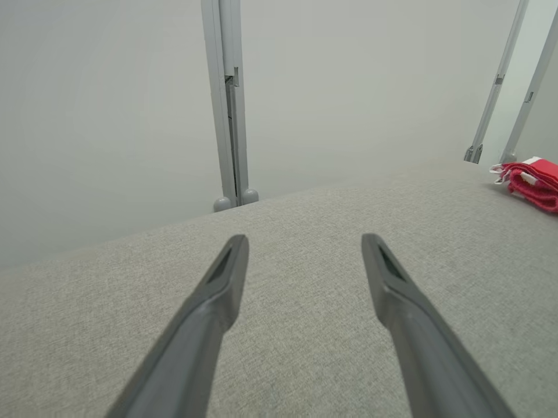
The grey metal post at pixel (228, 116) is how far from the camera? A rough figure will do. approx. 61 cm
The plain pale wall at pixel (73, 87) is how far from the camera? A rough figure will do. approx. 46 cm
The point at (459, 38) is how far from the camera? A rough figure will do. approx. 79 cm
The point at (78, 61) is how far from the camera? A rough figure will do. approx. 45 cm
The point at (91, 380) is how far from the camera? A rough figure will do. approx. 17 cm
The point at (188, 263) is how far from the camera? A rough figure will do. approx. 26 cm
